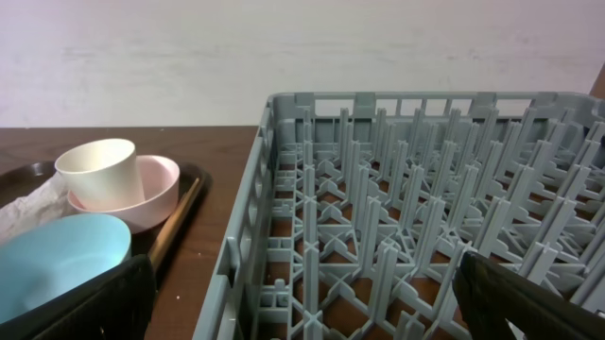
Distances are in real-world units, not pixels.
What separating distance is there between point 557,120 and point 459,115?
0.562 ft

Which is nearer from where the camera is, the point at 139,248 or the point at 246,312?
the point at 246,312

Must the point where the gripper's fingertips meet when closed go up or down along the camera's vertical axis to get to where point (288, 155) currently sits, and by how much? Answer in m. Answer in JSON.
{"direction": "up", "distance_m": 0.056}

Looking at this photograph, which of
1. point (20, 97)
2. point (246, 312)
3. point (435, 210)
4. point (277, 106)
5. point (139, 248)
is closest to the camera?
point (246, 312)

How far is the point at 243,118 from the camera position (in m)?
0.612

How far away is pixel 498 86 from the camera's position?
56.3 cm

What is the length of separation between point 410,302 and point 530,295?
0.214 metres

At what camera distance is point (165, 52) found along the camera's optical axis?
551 mm

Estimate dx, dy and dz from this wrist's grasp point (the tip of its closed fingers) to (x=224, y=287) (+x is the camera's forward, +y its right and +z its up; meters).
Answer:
(0.069, -0.040, -0.029)

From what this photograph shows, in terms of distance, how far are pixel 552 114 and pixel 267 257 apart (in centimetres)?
49.6

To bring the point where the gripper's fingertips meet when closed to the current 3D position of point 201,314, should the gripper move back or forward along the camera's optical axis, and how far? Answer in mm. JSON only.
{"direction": "forward", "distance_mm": 53}

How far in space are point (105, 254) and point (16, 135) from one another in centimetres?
47.8

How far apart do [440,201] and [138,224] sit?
0.998 ft

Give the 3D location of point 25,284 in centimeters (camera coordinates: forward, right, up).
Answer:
(27.7, -24.9, -10.6)

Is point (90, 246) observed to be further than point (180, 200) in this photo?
No

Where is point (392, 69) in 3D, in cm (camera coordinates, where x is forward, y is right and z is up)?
(55.8, 17.0, 18.1)

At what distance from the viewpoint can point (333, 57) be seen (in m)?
0.551

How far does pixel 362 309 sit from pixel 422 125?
1.039 ft

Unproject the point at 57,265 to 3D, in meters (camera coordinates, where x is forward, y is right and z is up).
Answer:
(0.295, -0.236, -0.095)

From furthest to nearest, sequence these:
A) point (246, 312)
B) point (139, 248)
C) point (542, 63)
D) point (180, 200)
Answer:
1. point (542, 63)
2. point (180, 200)
3. point (139, 248)
4. point (246, 312)

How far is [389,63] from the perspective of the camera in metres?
0.553

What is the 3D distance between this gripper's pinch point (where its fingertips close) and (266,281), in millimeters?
206

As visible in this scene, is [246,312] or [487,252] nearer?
[246,312]

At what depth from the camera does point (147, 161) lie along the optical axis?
0.401 metres

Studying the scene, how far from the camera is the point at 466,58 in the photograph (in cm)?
54.2

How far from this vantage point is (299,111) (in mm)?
486

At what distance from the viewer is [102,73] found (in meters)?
0.571
